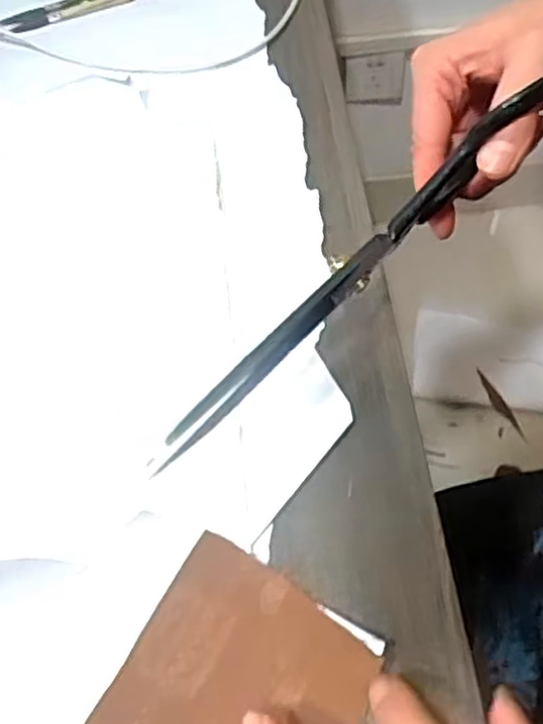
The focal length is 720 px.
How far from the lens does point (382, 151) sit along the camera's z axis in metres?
1.144

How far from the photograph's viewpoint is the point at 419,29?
3.145ft

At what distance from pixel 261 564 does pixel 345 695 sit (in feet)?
0.190

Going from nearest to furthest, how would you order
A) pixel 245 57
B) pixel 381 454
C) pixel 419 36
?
pixel 381 454 < pixel 245 57 < pixel 419 36

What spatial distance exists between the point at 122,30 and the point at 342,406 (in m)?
0.339

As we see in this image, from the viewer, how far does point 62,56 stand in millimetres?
493

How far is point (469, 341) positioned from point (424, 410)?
143mm

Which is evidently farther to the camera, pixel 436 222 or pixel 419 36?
pixel 419 36

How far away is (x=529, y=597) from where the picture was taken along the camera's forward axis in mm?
430

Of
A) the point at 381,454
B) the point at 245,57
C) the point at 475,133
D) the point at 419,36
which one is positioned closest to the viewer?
the point at 475,133

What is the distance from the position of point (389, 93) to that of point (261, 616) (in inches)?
36.22

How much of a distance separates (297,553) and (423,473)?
0.066 m

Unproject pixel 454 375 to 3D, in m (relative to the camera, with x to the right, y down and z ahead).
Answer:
(0.290, 0.019, 1.130)

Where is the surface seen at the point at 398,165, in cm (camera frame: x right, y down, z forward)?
(21.4, -33.1, 116.5)

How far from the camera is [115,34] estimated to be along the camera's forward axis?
1.652 feet

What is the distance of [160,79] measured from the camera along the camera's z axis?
469 mm

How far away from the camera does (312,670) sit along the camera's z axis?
293 mm

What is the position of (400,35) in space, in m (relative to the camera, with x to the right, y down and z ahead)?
(0.183, -0.464, 0.960)

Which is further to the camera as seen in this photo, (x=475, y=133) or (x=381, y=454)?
(x=381, y=454)

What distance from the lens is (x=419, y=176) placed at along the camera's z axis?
13.22 inches

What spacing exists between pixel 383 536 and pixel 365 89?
0.872 m

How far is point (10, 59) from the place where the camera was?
1.614ft

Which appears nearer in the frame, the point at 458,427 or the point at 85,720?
the point at 85,720
